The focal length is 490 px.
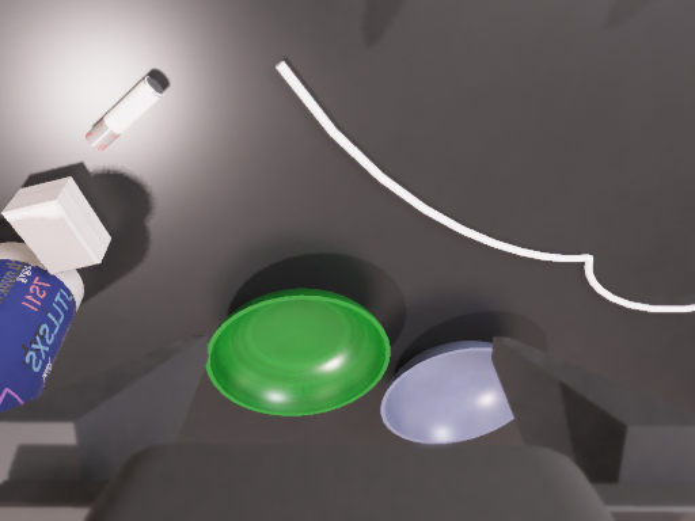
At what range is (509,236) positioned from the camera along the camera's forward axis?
0.316 m

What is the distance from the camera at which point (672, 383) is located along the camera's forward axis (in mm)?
447

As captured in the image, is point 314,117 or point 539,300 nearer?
point 314,117

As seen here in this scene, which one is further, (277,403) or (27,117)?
(277,403)

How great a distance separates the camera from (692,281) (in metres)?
0.363

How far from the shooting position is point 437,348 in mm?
350

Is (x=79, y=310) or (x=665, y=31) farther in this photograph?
(x=79, y=310)

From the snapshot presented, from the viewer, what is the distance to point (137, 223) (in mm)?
280

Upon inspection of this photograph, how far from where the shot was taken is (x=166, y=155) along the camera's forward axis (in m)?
0.256

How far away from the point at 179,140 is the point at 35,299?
113mm

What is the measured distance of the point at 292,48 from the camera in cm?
23.0

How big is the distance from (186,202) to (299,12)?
11.7 cm

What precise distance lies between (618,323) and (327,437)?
0.259 meters

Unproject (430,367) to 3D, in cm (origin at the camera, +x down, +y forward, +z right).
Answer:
(8.3, 38.6, 6.5)

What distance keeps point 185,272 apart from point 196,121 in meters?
0.100

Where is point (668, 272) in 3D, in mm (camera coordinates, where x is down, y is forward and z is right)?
(8, 354, 230)

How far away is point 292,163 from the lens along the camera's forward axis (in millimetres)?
267

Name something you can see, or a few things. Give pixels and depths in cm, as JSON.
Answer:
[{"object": "block", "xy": [57, 225], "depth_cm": 24.6}, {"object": "bowl", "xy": [297, 353], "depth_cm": 35.9}, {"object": "battery", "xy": [125, 113], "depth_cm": 23.0}]
